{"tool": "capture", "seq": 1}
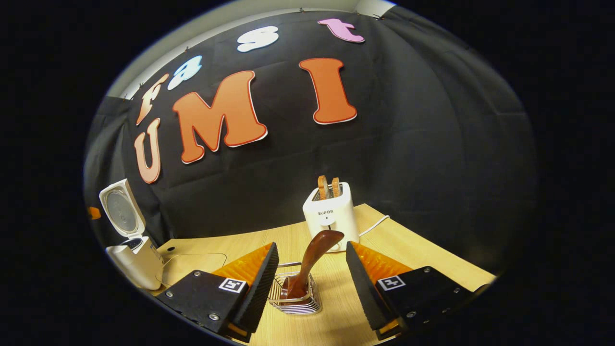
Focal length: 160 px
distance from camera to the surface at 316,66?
Roughly 18.0 in.

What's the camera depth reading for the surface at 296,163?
Roughly 20.9 in.

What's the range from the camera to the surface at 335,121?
Roughly 20.2 in.

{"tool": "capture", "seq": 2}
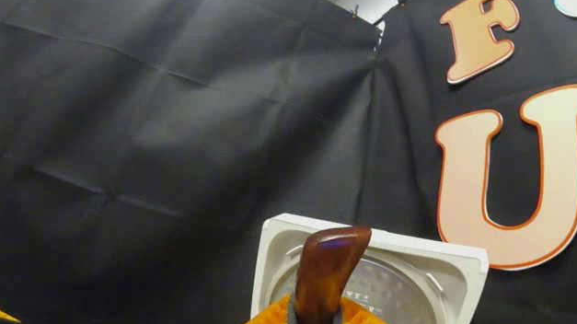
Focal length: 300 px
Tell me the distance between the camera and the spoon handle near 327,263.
Roughly 3.9 in.

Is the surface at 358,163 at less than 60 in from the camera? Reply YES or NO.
YES.

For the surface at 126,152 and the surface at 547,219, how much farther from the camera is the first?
Roughly 14.5 in.

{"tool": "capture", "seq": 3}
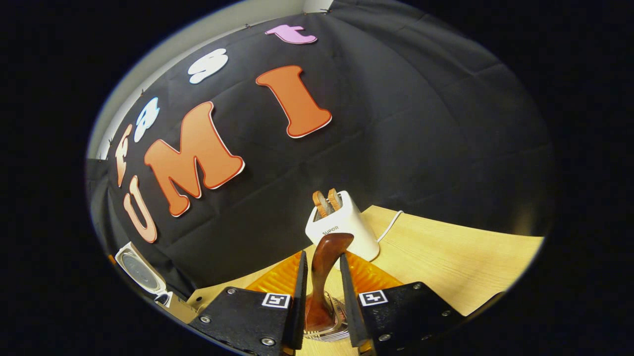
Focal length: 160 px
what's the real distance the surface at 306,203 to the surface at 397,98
Roughly 22.0 in.

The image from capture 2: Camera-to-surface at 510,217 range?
Roughly 13.3 in.

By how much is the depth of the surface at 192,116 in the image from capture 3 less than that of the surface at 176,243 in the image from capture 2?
12.4 in.

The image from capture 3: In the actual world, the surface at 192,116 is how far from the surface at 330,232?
Roughly 23.2 in.

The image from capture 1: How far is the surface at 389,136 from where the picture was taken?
Roughly 22.1 in.

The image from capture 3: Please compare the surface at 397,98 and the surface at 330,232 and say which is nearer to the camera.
The surface at 330,232.

